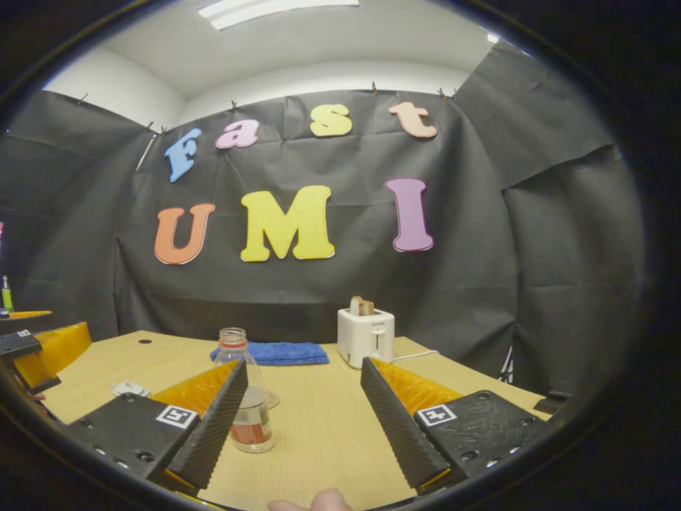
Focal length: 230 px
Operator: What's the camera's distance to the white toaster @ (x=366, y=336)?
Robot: About 535 millimeters.
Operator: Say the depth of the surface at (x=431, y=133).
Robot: About 890 millimeters.
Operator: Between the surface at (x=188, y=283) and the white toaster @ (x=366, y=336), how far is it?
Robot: About 739 millimeters.
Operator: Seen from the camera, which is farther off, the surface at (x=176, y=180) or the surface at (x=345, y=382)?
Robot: The surface at (x=176, y=180).
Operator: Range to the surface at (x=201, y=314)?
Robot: About 759 millimeters.
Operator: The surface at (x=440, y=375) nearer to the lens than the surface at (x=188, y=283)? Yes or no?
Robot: Yes.
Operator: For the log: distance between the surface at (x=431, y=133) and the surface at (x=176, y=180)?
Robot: About 1326 millimeters.
